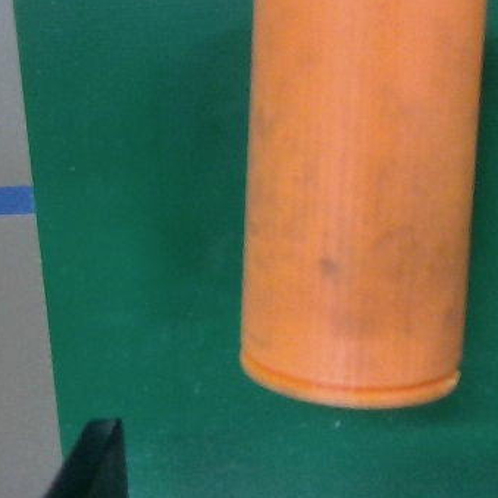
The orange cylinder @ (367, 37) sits 9 centimeters from the gripper's fingertips.
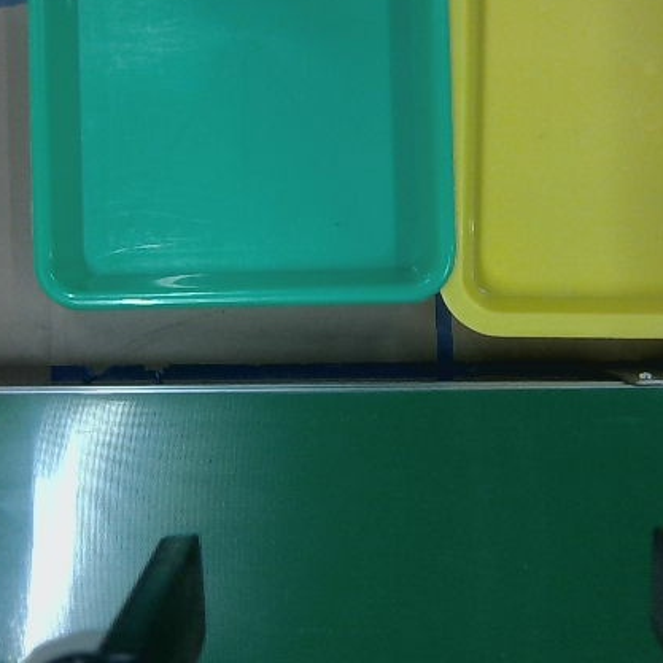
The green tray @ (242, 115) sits 35 centimeters from the gripper's fingertips.
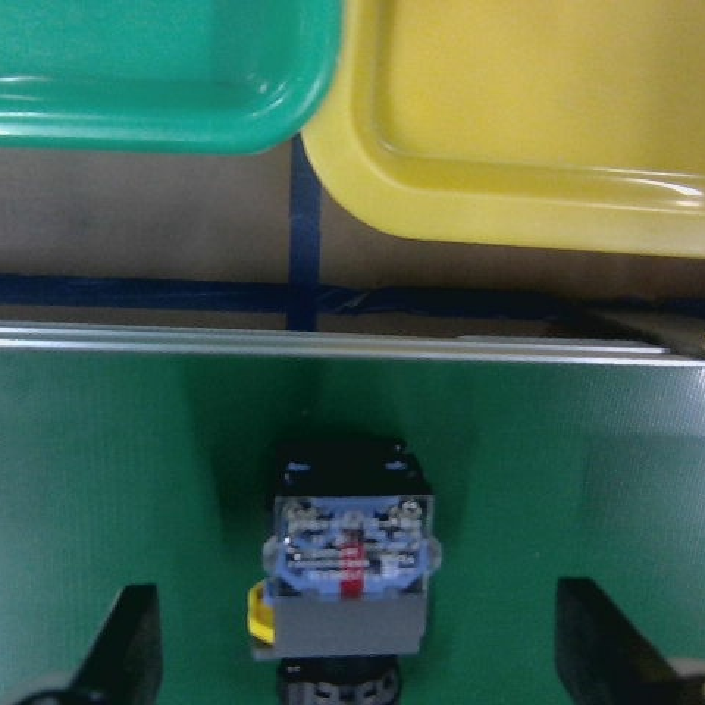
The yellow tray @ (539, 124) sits 15 centimeters from the gripper's fingertips.
